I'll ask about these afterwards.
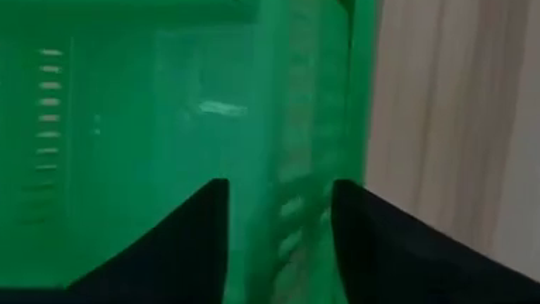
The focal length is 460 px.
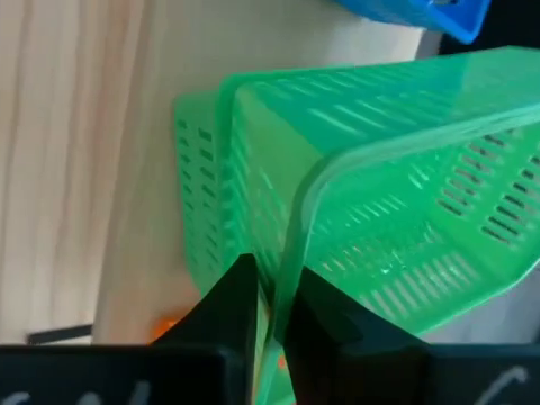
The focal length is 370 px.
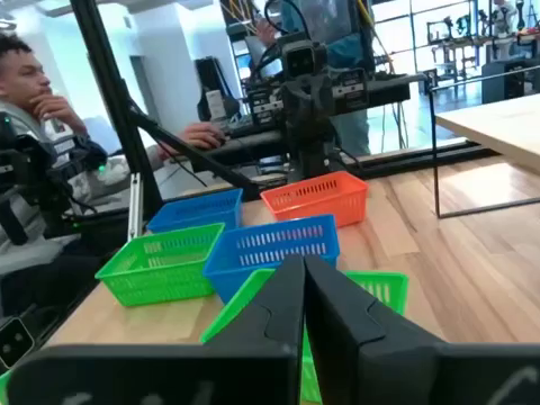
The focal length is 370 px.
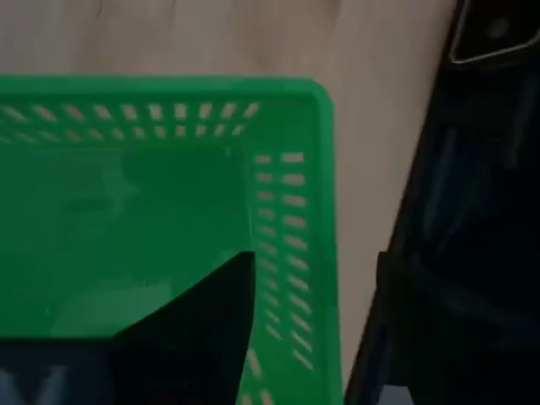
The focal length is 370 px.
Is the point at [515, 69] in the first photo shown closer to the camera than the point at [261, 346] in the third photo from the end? no
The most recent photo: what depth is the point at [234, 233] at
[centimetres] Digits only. 16.8
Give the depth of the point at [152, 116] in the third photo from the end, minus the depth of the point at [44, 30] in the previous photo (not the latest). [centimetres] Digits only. -353.3
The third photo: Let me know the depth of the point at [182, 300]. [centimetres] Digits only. 45.8
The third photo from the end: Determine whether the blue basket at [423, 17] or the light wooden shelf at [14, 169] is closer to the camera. blue basket
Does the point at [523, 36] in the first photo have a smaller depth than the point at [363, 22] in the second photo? no
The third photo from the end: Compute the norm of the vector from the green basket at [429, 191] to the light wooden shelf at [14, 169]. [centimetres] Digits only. 27.6
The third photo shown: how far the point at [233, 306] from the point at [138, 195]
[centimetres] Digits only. 47.9
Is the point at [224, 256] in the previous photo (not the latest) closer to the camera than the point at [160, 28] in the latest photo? no
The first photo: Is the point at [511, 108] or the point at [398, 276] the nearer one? point at [398, 276]
